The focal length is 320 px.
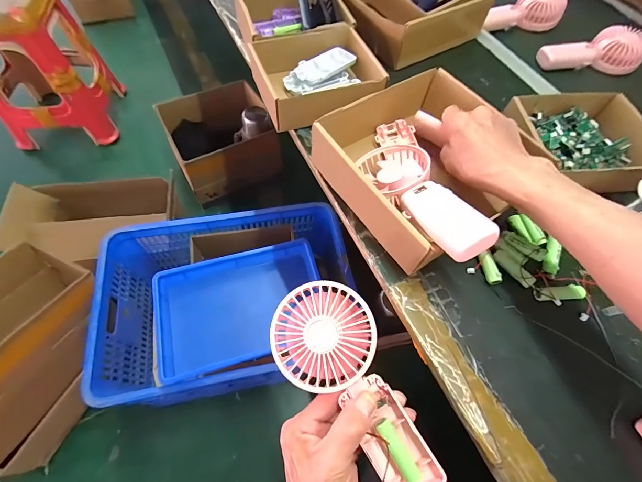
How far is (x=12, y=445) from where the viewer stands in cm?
66.5

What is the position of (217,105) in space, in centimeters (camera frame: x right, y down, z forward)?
(-37.1, -48.7, 113.4)

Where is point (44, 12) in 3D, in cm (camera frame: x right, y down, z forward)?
(-83.8, -69.0, 95.7)

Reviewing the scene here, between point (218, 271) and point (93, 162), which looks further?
point (93, 162)

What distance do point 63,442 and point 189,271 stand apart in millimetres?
580

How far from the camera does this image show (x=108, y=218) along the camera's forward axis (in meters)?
0.99

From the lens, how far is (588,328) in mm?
339

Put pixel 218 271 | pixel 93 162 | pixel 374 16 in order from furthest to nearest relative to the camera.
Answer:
pixel 93 162 → pixel 218 271 → pixel 374 16

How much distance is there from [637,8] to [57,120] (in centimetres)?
162.3

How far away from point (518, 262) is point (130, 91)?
5.200ft

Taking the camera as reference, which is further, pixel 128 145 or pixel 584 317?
pixel 128 145

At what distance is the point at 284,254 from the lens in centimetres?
78.8

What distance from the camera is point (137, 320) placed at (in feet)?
2.80

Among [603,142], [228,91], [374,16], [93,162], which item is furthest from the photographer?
[93,162]

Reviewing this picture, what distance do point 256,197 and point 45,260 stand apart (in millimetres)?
643

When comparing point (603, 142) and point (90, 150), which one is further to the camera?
point (90, 150)

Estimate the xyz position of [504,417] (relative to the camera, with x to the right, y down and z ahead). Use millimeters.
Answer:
(170, 164, 294)

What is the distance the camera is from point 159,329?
67.3cm

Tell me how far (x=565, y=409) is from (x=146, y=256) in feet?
3.17

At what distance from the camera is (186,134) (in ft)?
3.73

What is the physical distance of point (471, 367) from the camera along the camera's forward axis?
31.3 cm

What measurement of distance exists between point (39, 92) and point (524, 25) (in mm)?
1709

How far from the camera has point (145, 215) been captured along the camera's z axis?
3.497 feet
